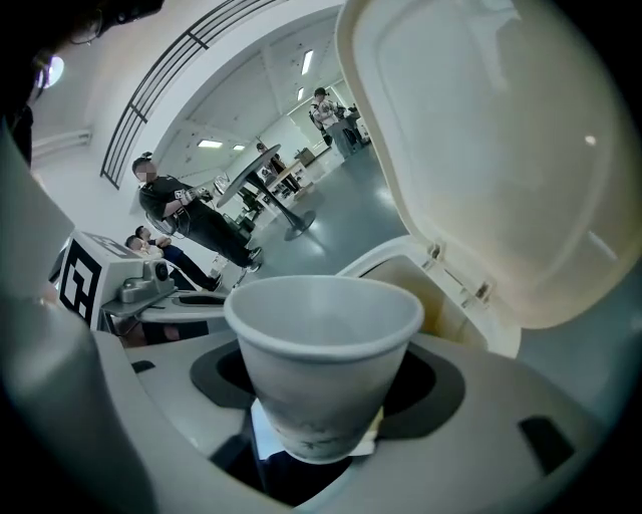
Question: Give me the depth of pixel x=224, y=129.
Answer: 309 cm

Question: Verify: pixel x=363, y=145 has smaller depth from the camera than pixel x=322, y=235.
Answer: no

Question: dist pixel x=276, y=272 to pixel x=363, y=145?
Answer: 236 cm

Question: quick q: pixel x=276, y=272 farther from cam than pixel x=346, y=163?
Answer: no

Question: which of pixel x=338, y=125 and pixel x=387, y=215 does the camera see from farther away
Answer: pixel x=338, y=125

Question: In three-dimensional space, how far apart are pixel x=346, y=163 and pixel x=387, y=215?
Answer: 166 cm

Question: Not the pixel distance, the real one: how far is pixel x=322, y=235 from pixel x=224, y=129?
Answer: 478 cm

